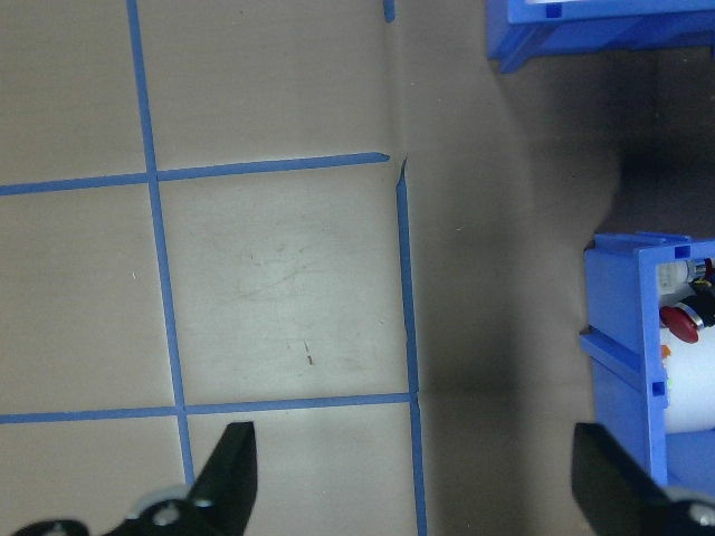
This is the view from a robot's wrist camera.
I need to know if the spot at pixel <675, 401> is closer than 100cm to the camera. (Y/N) Y
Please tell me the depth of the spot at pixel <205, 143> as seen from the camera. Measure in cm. 49.9cm
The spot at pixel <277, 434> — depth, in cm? 53.1cm
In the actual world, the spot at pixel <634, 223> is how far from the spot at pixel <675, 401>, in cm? 17.2cm
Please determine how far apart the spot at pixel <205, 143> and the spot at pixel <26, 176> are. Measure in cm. 18.5cm
